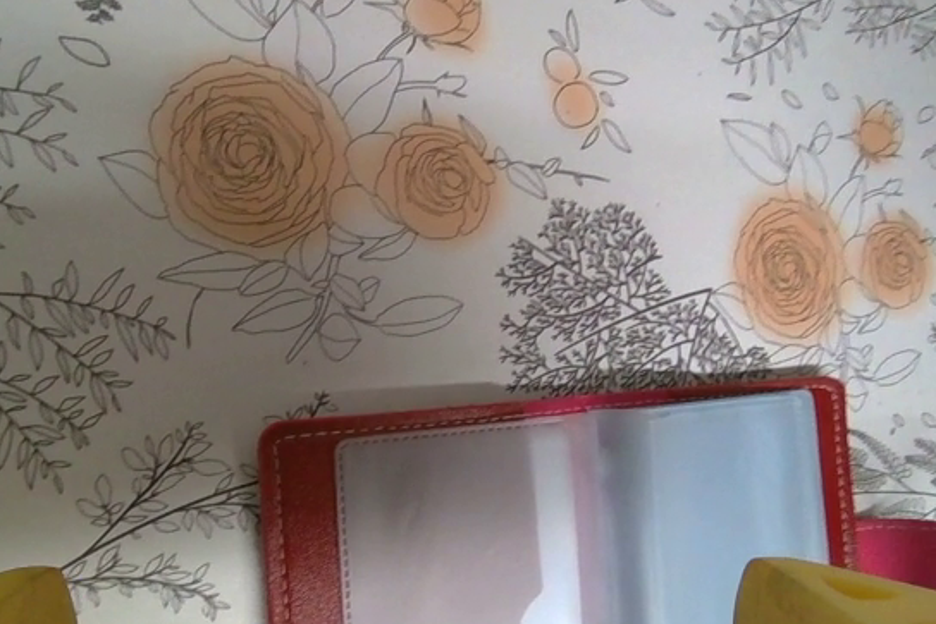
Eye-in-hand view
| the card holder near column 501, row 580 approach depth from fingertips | 43 millimeters |
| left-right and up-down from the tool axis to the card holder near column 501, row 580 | right by 23 millimeters / down by 41 millimeters |
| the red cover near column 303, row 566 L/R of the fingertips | left |
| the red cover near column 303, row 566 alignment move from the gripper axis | left by 19 millimeters / down by 24 millimeters |
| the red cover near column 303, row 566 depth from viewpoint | 132 millimeters |
